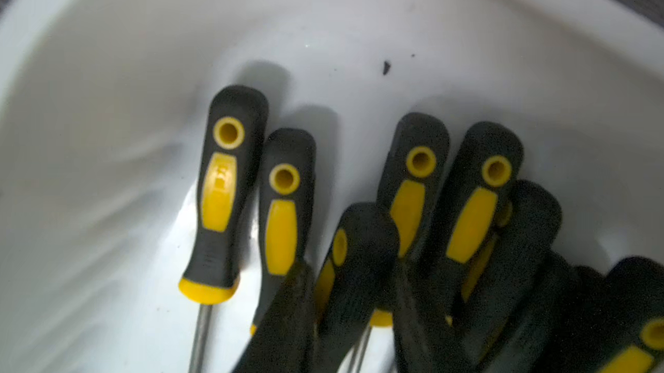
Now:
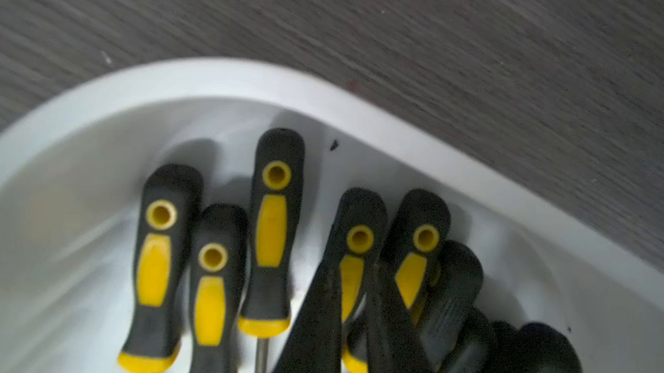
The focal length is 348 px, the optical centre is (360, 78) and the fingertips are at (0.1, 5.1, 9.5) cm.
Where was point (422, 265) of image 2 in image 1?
[491, 201]
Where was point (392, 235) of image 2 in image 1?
[456, 168]
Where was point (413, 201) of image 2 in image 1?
[480, 132]
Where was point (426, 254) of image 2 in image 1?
[496, 189]
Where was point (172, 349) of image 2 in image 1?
[232, 281]
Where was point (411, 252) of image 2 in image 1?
[479, 187]
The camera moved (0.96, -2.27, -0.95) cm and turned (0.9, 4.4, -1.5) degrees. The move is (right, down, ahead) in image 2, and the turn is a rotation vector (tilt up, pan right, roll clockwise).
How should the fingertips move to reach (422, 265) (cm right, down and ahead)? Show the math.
In image 1: (491, 201)
Lens distortion: small, but non-square pixels can throw off triangulation
Estimated depth ≈ 10.9 cm
Right of the camera ≈ 2.0 cm
Down from the camera ≈ 5.5 cm
Offset = (right, down, depth) - fingertips = (2.0, 5.5, 10.9) - (0.1, 5.1, 9.5) = (1.9, 0.4, 1.4) cm
Between the fingers? maybe
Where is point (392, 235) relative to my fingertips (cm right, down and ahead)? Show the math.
In image 1: (456, 168)
Lens distortion: small
Corrected for the turn = (456, 168) rotated by (-0.9, -4.4, 1.5) degrees = (426, 174)
Disparity in y = 174 - 235 = -61 px
Pixels from centre = 174 - 78 = 96 px
Depth = (focal length × move down - pixels from centre × move ahead) / disparity = (348 × (-2.27) - 96 × (-0.95)) / (-61) = (-789.96 - (-91.2)) / (-61) = -698.76 / (-61) = 11.5 cm
Right of the camera ≈ 1.1 cm
Down from the camera ≈ 4.9 cm
Offset = (right, down, depth) - fingertips = (1.1, 4.9, 11.5) - (0.1, 5.1, 9.5) = (1.0, -0.2, 2.0) cm
Between the fingers? no
